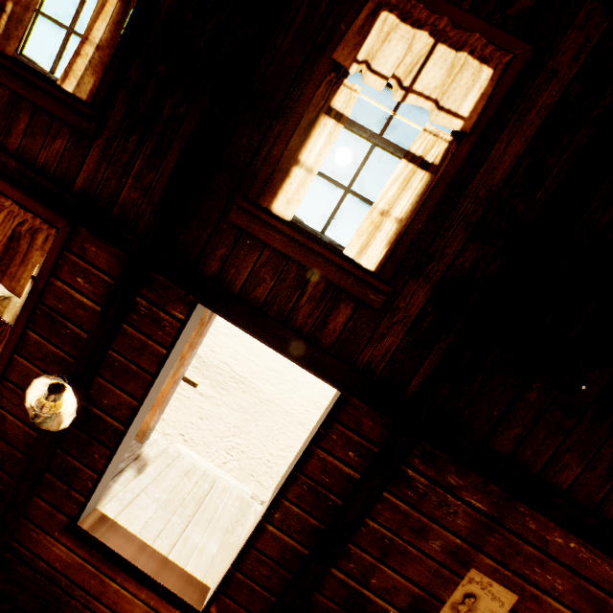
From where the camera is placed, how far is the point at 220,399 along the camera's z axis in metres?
7.83

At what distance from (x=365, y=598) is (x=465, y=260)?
105 inches

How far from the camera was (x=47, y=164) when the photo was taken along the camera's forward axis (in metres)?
2.43

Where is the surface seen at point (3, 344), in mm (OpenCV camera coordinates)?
(-2550, 318, 2578)

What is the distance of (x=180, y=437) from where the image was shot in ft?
19.4

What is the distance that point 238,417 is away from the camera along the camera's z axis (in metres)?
7.55

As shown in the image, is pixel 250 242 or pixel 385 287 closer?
pixel 385 287

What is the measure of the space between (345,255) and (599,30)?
2092 mm

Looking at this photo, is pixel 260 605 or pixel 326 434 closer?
pixel 326 434

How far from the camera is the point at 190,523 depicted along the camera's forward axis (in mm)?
3984

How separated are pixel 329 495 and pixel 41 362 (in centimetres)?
258

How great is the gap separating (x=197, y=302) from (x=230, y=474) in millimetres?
4663

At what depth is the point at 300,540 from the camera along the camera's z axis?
2395 millimetres

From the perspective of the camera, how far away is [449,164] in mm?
2059

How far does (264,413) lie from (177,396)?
8.04ft

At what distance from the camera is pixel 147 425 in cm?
466

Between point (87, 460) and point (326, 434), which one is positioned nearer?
point (326, 434)

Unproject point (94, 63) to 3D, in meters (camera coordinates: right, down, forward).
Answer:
(-1.58, -1.81, 2.28)

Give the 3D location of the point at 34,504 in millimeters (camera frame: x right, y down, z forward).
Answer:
(-2358, 1718, 2662)

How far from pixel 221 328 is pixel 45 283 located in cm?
1042

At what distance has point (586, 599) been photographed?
2170 millimetres
